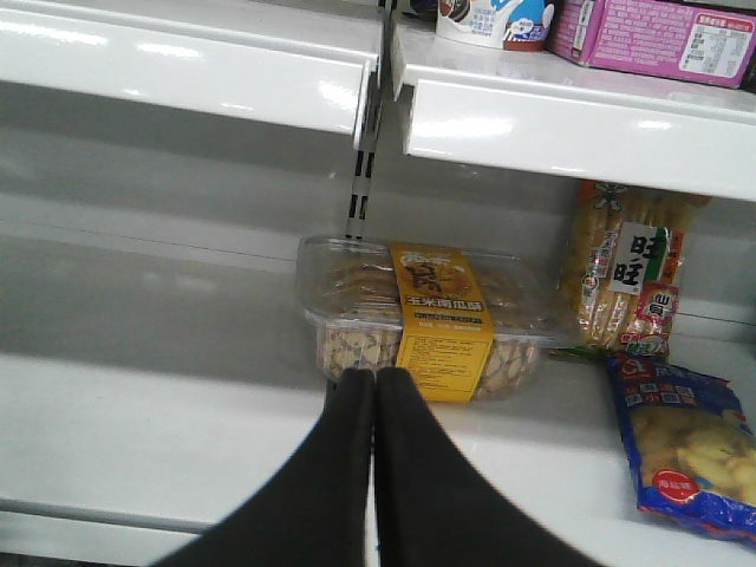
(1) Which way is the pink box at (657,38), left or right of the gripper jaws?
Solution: right
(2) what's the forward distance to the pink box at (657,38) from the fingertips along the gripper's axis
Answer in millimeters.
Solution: approx. 217 millimeters
